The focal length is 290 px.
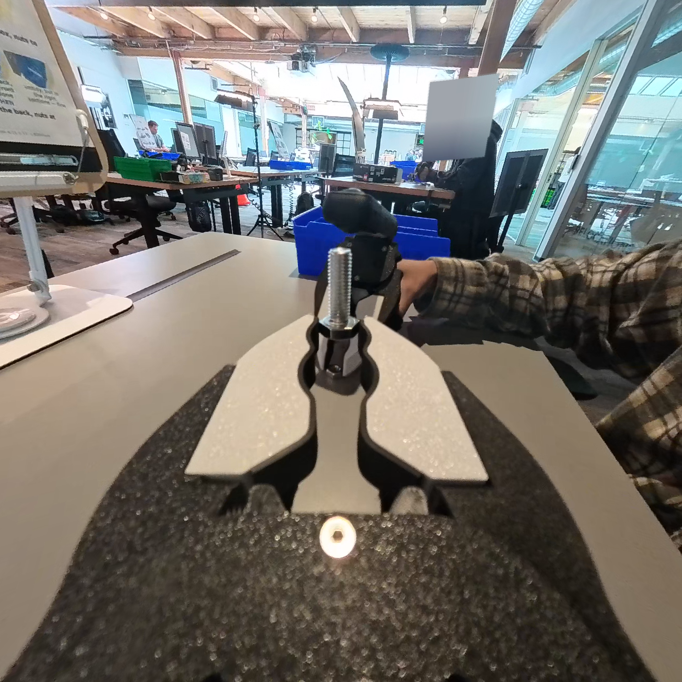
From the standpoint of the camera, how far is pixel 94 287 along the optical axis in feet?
1.477

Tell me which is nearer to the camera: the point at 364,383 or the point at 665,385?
the point at 364,383

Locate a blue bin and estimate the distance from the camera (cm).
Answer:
(313,243), 53.2 cm

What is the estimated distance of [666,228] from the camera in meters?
2.239

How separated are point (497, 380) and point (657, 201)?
3.412 metres

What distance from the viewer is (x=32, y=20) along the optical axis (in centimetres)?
29.9

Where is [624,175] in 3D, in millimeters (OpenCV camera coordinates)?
(2722, -1585, 2743)

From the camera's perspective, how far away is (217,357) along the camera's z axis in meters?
0.323

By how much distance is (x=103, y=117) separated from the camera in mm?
4845

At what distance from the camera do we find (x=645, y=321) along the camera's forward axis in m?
0.309

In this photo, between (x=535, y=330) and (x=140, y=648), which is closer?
(x=140, y=648)

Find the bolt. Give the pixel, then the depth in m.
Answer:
(336, 291), 0.118 m

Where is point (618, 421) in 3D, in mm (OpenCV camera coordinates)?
(276, 80, 285)

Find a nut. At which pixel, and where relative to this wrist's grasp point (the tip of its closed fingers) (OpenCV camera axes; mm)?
[336, 326], offset (-1, 4, -19)

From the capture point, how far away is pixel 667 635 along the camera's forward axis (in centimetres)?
15.0

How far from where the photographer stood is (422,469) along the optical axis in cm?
6.5

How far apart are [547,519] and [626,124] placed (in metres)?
4.399

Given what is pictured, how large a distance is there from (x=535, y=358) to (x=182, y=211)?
222.26 inches

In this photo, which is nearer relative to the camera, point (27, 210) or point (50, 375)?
point (50, 375)

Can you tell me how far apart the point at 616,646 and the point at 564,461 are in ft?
0.829
